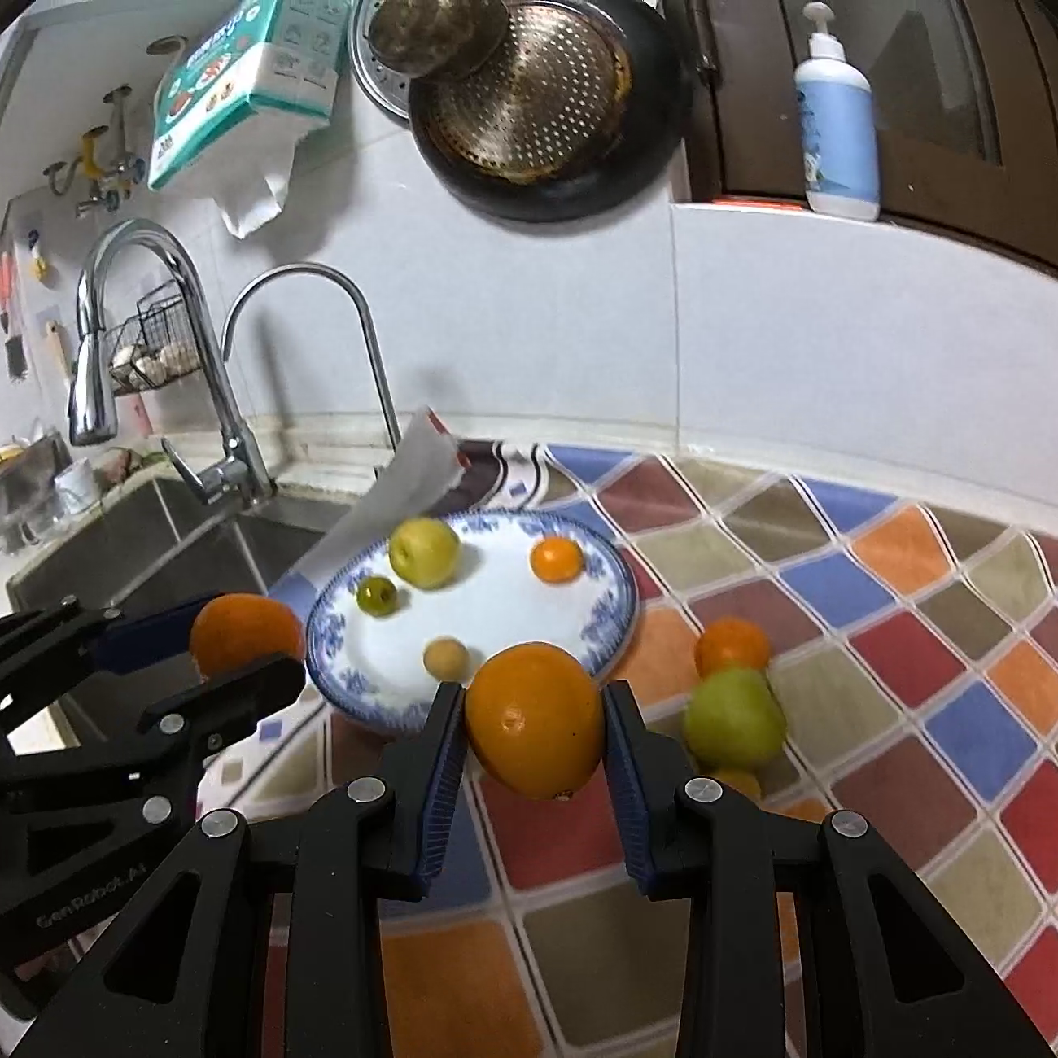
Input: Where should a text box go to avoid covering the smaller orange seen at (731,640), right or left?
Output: Left
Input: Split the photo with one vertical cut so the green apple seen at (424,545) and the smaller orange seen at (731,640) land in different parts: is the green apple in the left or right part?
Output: Left
